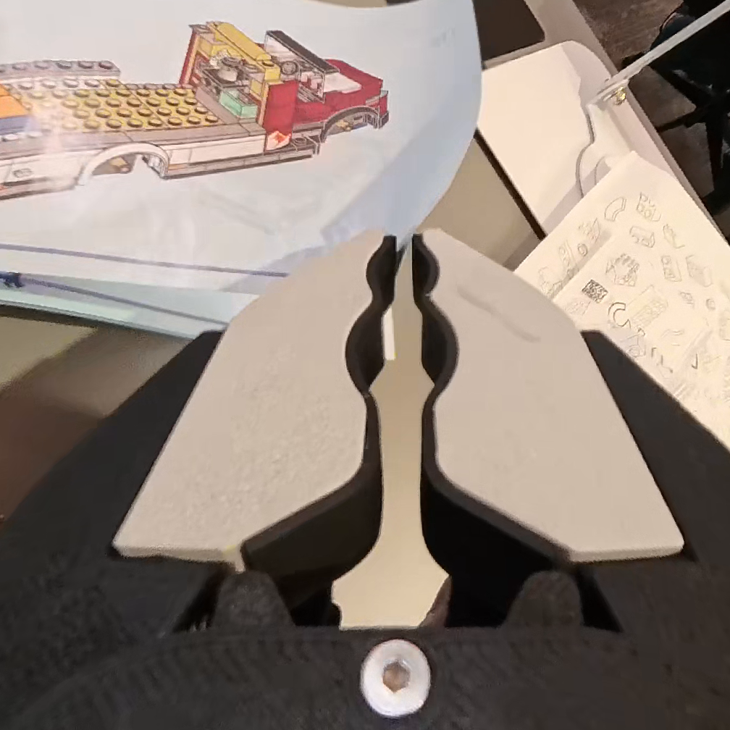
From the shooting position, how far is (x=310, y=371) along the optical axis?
90 mm

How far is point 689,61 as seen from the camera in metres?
1.772

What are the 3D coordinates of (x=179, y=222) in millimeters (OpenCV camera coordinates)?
(-44, -36, 141)

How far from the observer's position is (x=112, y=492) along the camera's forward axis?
0.076 meters

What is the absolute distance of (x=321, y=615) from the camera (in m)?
0.211

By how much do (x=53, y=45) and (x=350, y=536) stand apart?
0.158 metres

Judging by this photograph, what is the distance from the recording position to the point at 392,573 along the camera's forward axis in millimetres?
228

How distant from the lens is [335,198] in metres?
0.150

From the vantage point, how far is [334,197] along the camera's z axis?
150 millimetres

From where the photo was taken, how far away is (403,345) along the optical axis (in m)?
0.252

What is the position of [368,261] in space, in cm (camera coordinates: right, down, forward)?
(0.1, -2.1, 11.2)

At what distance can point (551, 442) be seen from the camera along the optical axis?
0.077m

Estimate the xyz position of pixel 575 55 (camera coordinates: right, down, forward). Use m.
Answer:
(0.149, -0.220, 0.371)
